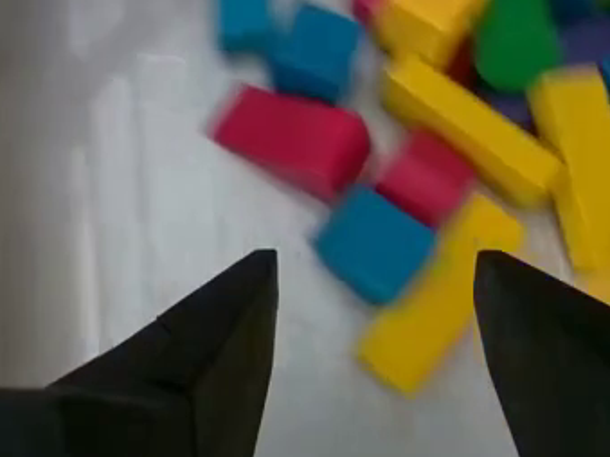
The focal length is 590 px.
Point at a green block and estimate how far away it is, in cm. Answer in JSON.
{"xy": [513, 38], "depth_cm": 22.0}
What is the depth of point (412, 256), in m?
0.201
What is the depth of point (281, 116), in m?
0.228
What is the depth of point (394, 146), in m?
0.243
